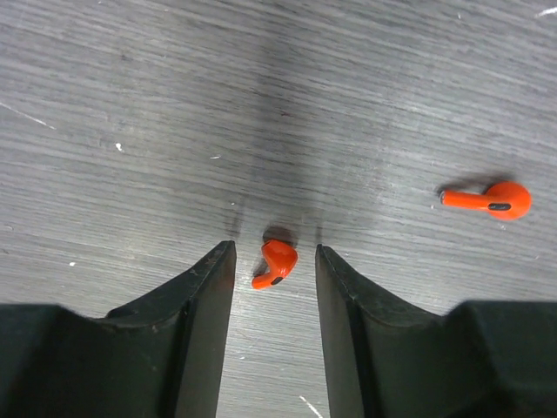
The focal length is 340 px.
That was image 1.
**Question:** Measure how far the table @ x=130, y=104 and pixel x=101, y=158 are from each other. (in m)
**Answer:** 0.03 m

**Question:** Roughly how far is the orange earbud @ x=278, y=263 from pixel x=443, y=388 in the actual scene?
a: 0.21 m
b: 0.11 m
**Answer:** b: 0.11 m

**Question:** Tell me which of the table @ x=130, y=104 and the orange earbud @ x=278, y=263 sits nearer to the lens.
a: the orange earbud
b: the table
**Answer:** b: the table

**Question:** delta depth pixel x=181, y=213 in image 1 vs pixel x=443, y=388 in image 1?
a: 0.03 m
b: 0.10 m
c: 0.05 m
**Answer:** b: 0.10 m

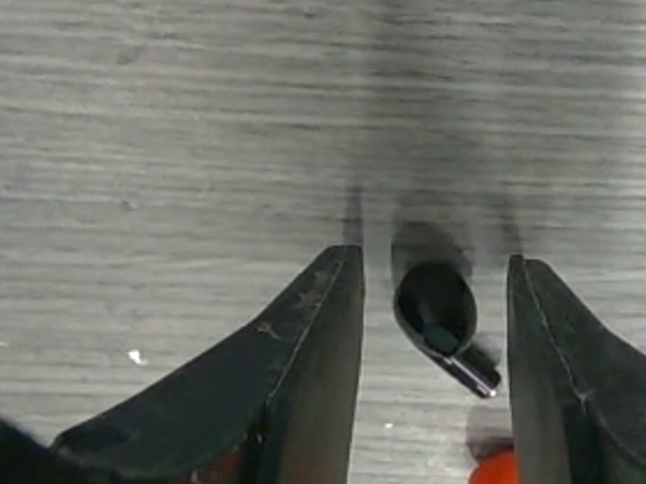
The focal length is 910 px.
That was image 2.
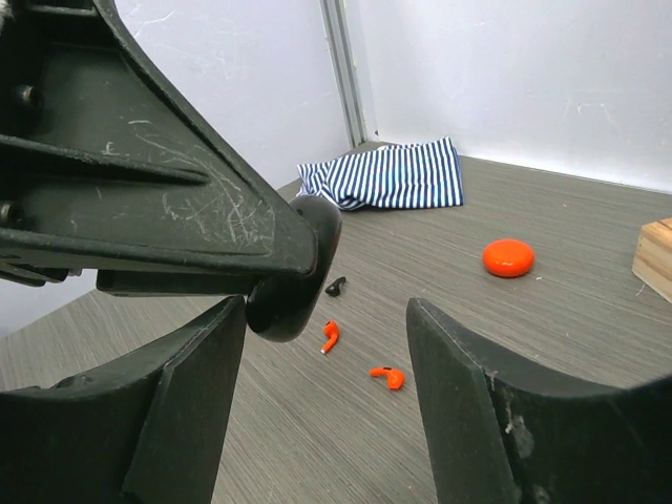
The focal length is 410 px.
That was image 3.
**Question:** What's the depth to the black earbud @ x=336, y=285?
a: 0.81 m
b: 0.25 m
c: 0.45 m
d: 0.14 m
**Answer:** c: 0.45 m

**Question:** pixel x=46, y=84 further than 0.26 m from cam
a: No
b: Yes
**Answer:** a: No

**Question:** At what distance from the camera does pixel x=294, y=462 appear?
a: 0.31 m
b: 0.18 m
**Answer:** a: 0.31 m

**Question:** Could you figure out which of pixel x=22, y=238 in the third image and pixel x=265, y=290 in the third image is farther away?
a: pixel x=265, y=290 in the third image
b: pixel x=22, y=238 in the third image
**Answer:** a: pixel x=265, y=290 in the third image

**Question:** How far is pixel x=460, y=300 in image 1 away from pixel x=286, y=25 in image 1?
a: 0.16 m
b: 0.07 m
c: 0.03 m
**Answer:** a: 0.16 m

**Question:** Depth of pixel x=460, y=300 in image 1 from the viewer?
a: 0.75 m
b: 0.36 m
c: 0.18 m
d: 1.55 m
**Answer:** c: 0.18 m

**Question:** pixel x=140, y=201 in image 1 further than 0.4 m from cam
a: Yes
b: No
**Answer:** b: No

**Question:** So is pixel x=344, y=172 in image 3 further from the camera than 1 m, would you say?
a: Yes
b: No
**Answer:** b: No

